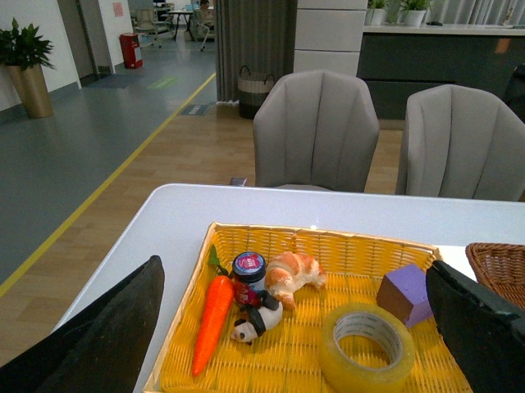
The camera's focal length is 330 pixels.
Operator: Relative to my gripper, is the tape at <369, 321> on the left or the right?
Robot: It's right for the tape at <369, 321>.
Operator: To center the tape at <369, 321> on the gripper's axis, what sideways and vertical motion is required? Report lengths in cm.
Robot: The gripper should go 13.6 cm right and 28.9 cm down.
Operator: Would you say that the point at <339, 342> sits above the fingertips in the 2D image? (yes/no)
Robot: No.
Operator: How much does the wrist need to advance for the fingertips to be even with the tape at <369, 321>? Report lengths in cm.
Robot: Around 22.0 cm forward.
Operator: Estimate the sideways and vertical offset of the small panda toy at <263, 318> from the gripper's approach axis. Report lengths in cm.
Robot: You'd move 0.6 cm left and 28.9 cm down.
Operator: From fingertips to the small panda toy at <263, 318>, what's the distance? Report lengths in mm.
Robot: I'd put it at 366 mm.
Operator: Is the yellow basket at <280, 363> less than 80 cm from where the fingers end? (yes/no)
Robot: yes
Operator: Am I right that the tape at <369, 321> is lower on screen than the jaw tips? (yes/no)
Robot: Yes.
